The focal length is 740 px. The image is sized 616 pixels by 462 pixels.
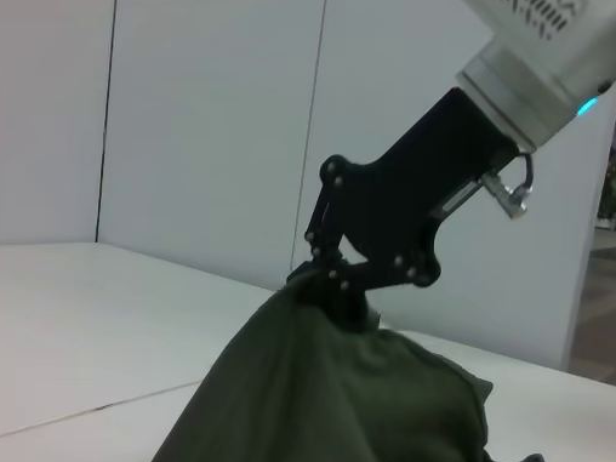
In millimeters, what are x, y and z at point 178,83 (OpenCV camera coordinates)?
(-202, -232, 1159)

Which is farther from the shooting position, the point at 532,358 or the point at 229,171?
the point at 229,171

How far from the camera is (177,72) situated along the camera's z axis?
1.159m

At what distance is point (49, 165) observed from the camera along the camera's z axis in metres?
1.162

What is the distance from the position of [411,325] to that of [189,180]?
0.425 m

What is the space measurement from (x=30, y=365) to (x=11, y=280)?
1.093 ft

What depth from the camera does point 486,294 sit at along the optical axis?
3.009 feet

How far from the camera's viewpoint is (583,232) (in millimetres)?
856

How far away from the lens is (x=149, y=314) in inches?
33.10

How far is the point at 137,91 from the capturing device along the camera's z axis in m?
1.204

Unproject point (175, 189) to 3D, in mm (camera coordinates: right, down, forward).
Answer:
(-212, -66, 1174)

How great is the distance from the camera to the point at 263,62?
107.7 centimetres

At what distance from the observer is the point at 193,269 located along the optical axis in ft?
3.746

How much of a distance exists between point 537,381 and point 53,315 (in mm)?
516

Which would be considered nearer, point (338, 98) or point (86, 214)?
point (338, 98)

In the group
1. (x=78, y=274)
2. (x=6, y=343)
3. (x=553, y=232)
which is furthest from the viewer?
(x=78, y=274)

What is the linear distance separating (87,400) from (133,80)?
75.8 cm
